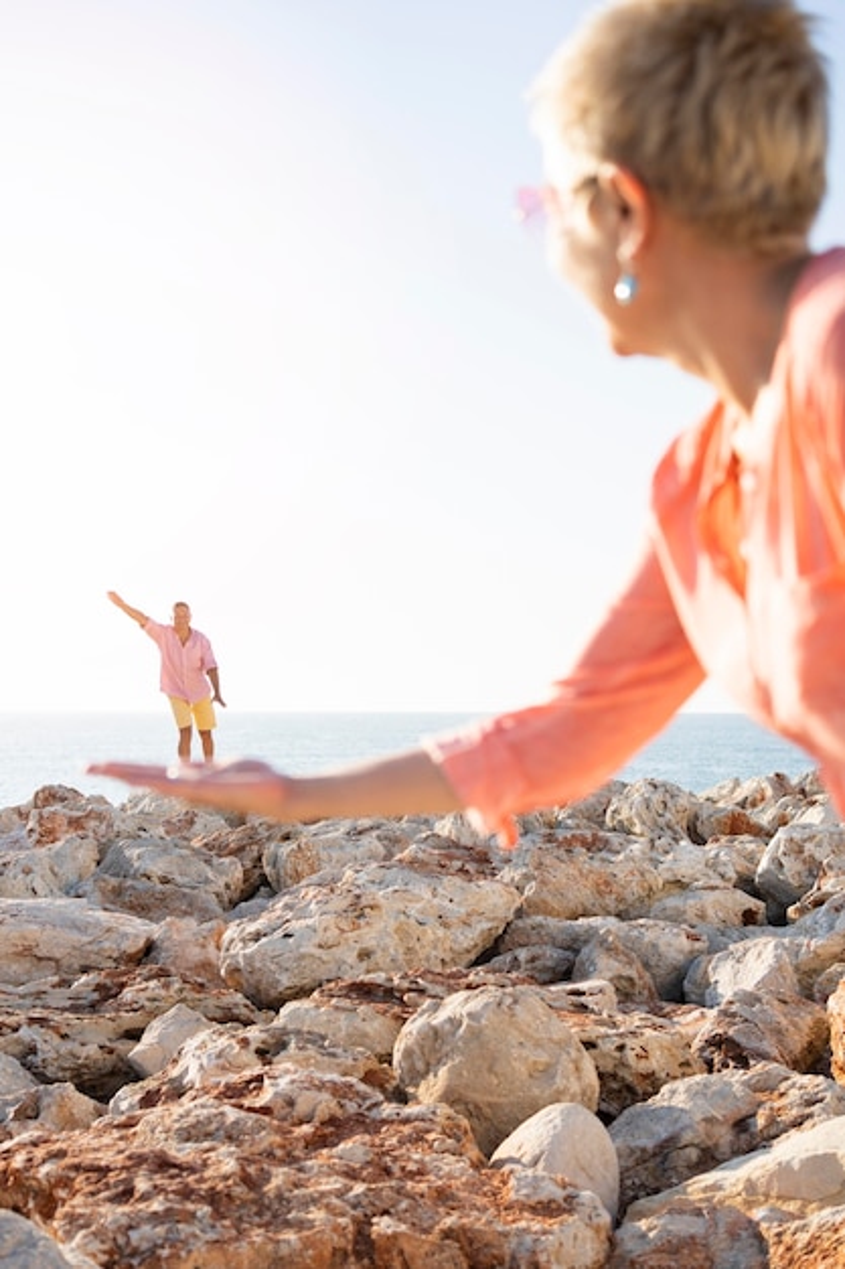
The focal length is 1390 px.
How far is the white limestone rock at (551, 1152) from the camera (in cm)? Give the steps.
Opposite edges: (494, 1151), (618, 1211)
True size ≈ 31.1 cm
Size in pixels = sqrt((618 - 494)^2 + (1211 - 1151)^2) = 138 px
Distance from the camera = focal length * true size / size in pixels = 1390 * 31.1 / 138 = 313.3 cm
